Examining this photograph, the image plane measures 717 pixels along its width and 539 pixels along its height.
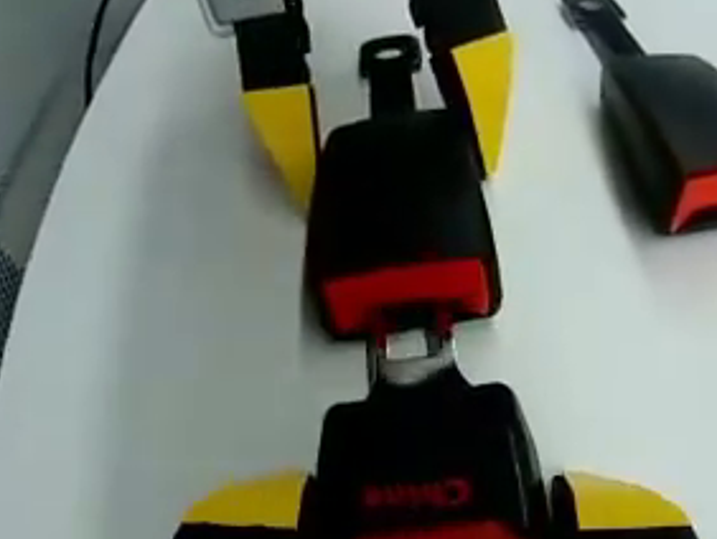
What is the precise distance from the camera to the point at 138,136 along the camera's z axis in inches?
9.72

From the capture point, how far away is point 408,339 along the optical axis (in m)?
0.142

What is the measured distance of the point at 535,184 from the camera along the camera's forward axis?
0.588 ft

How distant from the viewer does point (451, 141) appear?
165 millimetres

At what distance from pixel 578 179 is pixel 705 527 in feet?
0.404

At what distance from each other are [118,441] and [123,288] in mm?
60

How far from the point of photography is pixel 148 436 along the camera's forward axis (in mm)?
155

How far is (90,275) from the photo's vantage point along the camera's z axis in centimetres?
19.9

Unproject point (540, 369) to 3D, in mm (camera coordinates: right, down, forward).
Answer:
(50, 28, 142)

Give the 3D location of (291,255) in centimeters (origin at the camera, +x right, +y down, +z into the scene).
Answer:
(-2.3, -0.5, 18.3)

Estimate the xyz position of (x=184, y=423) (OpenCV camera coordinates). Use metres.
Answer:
(-0.054, 0.047, 0.155)

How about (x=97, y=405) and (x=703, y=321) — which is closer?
(x=703, y=321)

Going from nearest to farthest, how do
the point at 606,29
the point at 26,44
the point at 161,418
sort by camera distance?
the point at 161,418
the point at 606,29
the point at 26,44

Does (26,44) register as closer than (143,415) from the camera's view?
No

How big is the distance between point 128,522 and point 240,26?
0.509ft

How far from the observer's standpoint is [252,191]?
20.5 centimetres

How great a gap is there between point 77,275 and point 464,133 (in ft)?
0.527

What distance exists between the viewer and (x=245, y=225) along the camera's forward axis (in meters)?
0.196

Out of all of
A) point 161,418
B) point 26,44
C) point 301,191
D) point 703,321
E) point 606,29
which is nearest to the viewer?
point 703,321

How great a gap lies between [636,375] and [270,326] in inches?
4.38

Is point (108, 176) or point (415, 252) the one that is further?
point (108, 176)

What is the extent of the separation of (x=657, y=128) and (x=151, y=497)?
19.4cm

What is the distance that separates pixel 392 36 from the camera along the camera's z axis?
9.44 inches
